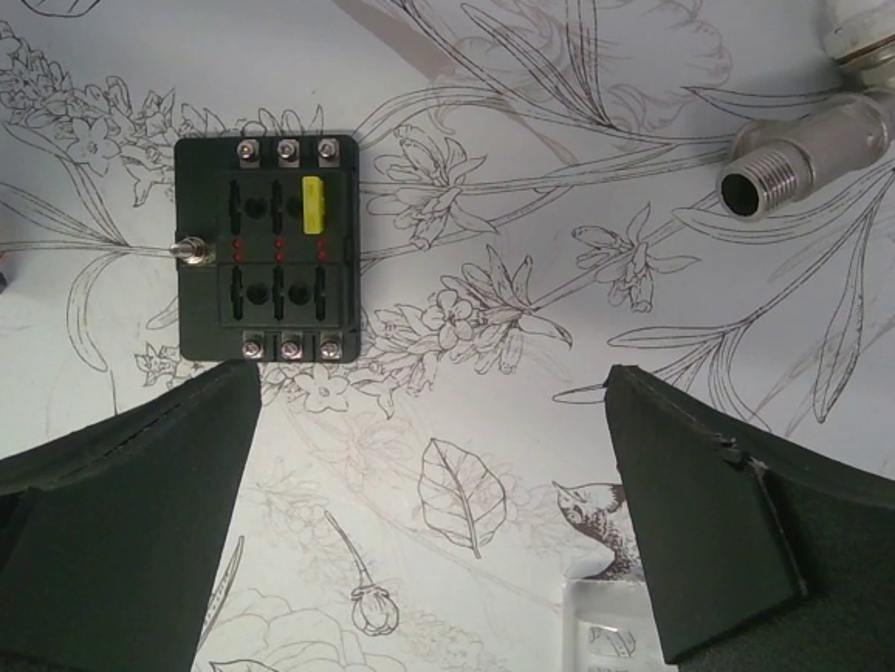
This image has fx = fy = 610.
Question: Should the jaws be shifted right to match up with the yellow fuse at (315, 203)? True or false?
Answer: False

Question: How far off is the yellow fuse at (315, 203) from whoever took this picture?
Answer: 204 millimeters

